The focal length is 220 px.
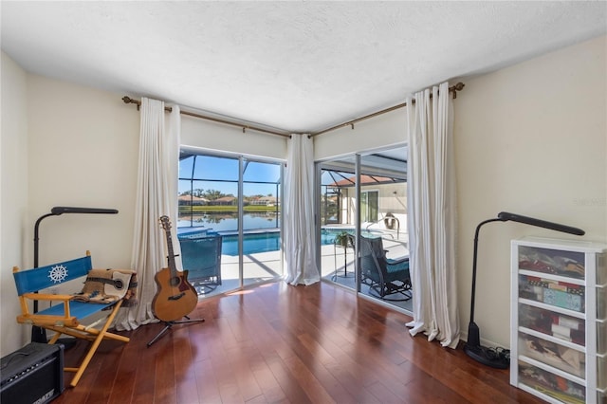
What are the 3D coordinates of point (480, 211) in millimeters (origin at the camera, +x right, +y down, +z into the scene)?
(1665, 94, 2105)

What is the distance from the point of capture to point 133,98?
2547 millimetres

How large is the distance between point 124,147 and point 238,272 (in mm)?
2293

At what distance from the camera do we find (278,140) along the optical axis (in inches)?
151

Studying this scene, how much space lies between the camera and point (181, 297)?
237 centimetres

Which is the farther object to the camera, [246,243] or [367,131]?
[246,243]

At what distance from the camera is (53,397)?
1.52m

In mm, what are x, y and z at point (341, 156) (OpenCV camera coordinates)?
(611, -716, 3557)

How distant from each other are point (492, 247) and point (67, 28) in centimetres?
374

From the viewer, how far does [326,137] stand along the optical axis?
374cm

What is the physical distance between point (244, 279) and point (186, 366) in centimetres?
181

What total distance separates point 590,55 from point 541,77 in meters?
0.25

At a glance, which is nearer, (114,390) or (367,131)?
(114,390)

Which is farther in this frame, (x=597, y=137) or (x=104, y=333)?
(x=104, y=333)

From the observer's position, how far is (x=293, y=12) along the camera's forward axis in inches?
54.9

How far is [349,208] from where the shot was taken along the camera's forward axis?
11.6 ft

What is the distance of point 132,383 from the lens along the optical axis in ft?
5.45

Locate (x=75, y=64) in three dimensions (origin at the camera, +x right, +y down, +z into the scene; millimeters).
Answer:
(-1963, -1188, 1925)

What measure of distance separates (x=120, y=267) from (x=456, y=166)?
12.2 ft

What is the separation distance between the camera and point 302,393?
1.57 m

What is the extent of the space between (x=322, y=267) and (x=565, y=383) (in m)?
2.89

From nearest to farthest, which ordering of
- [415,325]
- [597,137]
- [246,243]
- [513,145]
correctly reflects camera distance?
[597,137]
[513,145]
[415,325]
[246,243]

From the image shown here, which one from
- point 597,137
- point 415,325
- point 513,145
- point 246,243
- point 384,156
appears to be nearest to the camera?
point 597,137
